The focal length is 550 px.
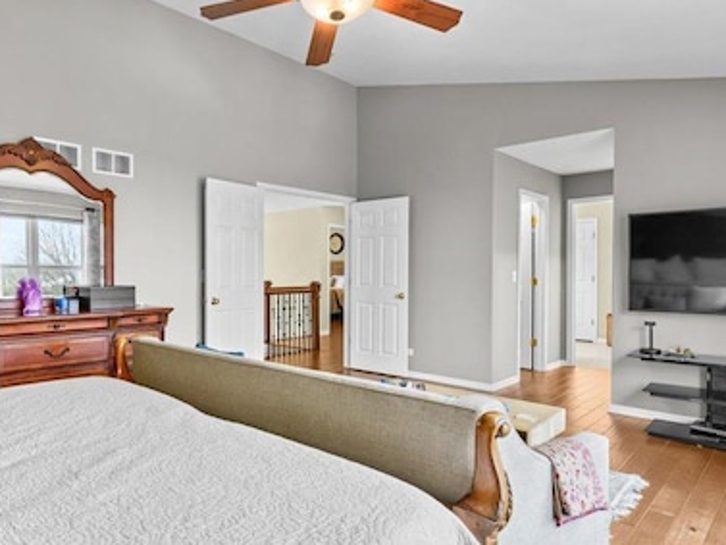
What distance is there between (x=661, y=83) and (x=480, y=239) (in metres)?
1.86

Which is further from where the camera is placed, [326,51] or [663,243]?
[663,243]

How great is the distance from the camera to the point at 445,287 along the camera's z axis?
583cm

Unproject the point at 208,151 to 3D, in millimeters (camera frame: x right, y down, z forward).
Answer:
(-1368, -1066, 4657)

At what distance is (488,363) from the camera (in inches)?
220

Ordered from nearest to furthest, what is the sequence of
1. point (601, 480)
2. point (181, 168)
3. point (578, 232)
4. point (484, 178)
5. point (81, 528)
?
point (81, 528)
point (601, 480)
point (181, 168)
point (484, 178)
point (578, 232)

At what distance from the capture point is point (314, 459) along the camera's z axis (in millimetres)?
1325

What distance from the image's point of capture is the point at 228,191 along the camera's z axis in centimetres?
474

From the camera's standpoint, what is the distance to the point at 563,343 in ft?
24.1

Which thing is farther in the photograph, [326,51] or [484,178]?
[484,178]

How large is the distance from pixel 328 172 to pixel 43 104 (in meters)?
3.07

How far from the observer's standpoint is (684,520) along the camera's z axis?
294 centimetres

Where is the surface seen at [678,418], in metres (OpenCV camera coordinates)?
(2.36, 1.13, 4.67)

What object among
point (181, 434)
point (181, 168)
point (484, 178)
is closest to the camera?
point (181, 434)

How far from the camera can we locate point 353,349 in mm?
6297

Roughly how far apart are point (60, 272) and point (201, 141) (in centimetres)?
168

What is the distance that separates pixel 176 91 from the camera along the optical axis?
172 inches

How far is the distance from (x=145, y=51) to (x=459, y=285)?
3.64 m

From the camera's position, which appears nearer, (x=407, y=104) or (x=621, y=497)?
(x=621, y=497)

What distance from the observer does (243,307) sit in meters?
4.94

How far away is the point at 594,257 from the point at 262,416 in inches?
332

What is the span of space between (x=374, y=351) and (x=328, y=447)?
14.5 ft

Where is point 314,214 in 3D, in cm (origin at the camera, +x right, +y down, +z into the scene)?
(-96, -108, 1028)
